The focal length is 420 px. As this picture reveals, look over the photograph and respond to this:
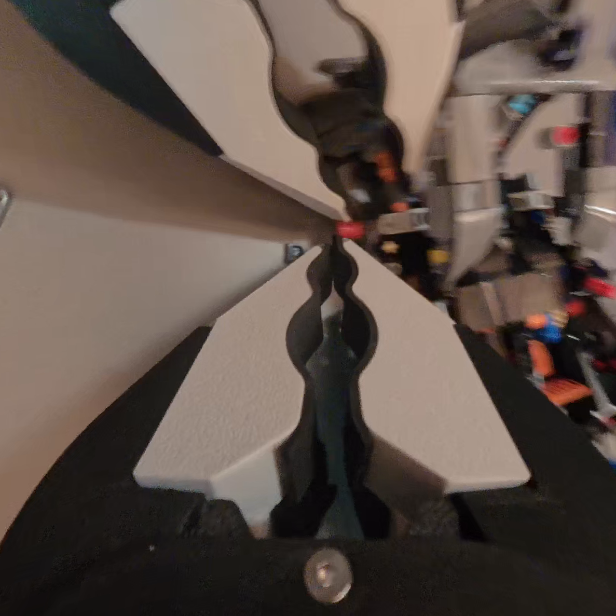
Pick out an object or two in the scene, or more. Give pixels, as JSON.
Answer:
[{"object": "red pin", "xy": [350, 229]}]

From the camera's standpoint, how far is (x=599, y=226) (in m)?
0.13

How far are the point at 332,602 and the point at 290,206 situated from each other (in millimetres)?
139

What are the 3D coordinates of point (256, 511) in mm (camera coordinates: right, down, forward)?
(-8, 35, 75)

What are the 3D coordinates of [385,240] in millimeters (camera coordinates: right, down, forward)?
(29, -25, 151)

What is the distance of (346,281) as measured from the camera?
121 mm

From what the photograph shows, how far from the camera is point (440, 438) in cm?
7.0

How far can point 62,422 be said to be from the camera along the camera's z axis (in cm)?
14.1

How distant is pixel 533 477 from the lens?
0.06 meters

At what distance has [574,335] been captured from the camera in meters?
0.15

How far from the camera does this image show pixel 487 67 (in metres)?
0.11

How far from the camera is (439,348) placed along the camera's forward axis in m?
0.09
